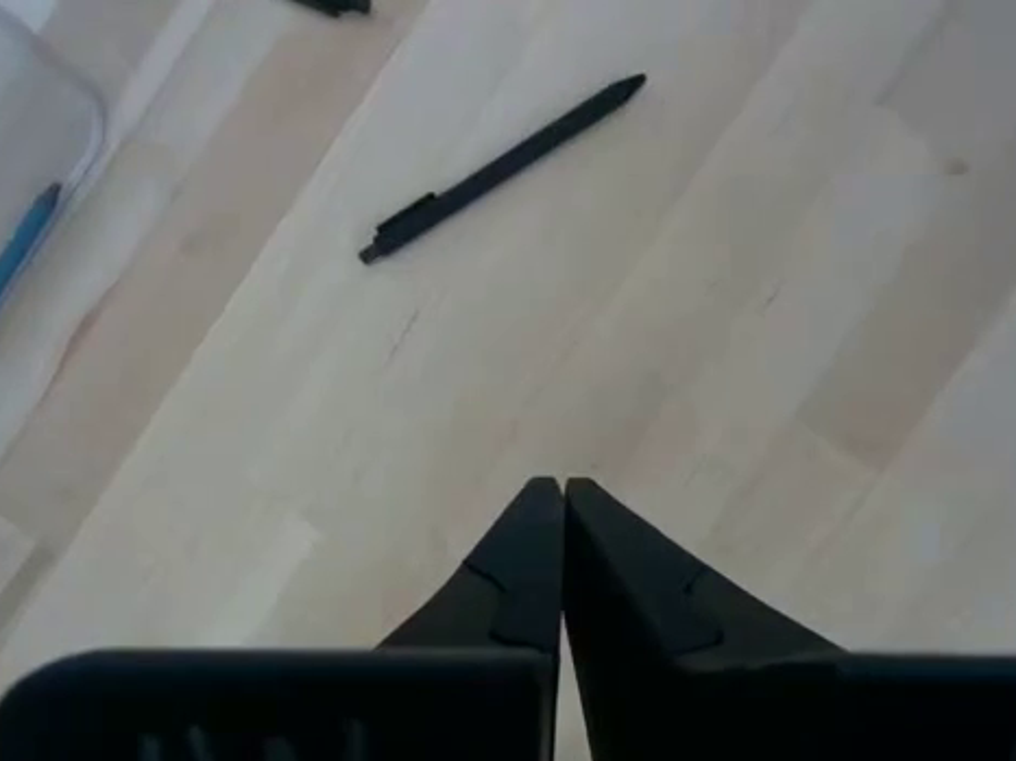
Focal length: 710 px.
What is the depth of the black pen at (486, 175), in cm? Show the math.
Actual size ≈ 14.5 cm
Endpoints: (361, 254), (644, 77)
Apparent size = √((644 - 361)² + (254 - 77)²) = 334 px
Depth = focal length × actual size / apparent size = 710 × 14.5 / 334 = 30.8 cm
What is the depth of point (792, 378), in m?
0.308
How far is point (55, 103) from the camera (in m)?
0.319
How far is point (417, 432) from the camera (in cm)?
31.5
